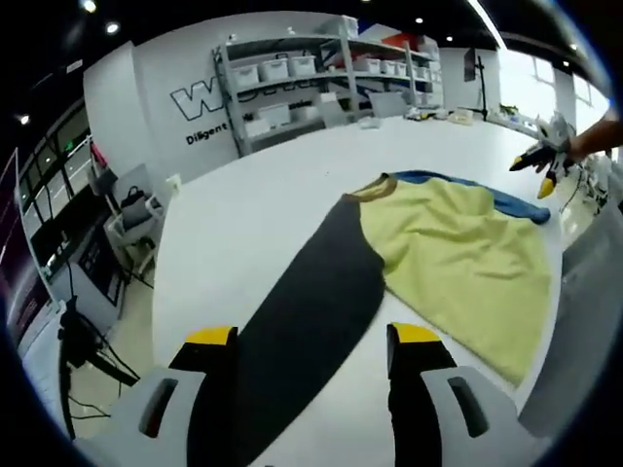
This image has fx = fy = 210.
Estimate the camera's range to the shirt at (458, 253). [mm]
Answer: 241 mm
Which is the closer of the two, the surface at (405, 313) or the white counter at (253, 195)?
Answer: the surface at (405, 313)
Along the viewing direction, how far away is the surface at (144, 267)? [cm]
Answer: 160.9 cm
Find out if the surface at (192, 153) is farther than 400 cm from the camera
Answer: nope
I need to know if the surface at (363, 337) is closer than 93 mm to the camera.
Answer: nope
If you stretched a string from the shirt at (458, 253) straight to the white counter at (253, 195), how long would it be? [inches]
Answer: 18.7 in
